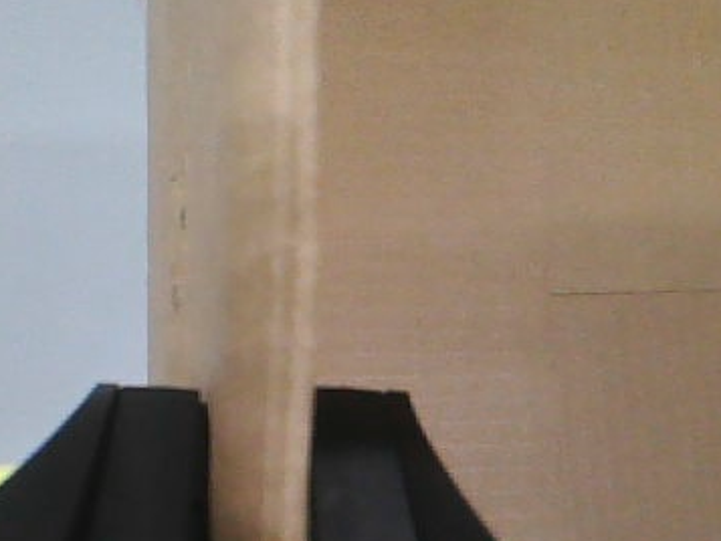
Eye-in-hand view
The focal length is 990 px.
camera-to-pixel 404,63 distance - 35.8 cm.
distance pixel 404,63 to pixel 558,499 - 15.7 cm.
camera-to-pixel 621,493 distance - 35.0 cm.
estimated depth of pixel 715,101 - 40.1 cm.
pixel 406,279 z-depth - 34.3 cm.
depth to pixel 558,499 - 34.3 cm.
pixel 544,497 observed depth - 34.1 cm.
